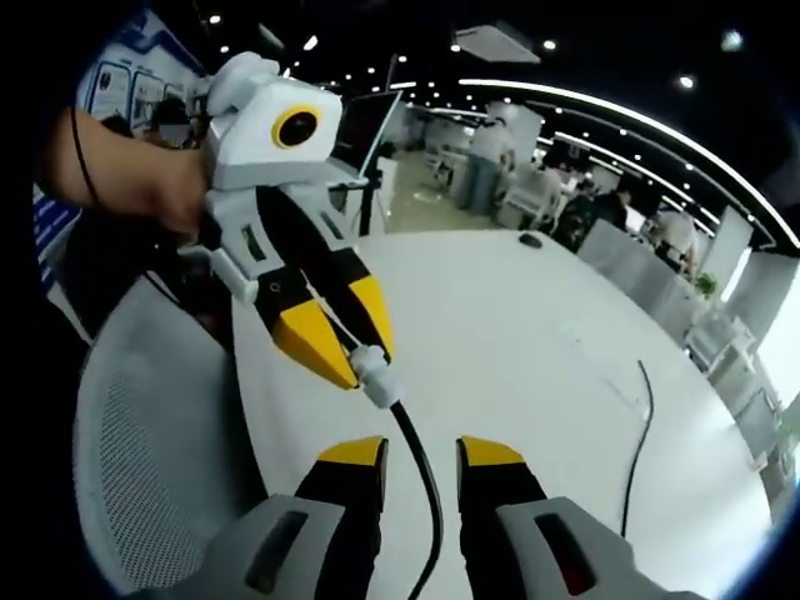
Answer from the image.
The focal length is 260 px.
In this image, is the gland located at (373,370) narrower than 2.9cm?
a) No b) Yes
b)

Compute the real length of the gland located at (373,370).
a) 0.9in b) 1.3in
b)

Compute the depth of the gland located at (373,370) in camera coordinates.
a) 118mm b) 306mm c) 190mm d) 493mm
a)

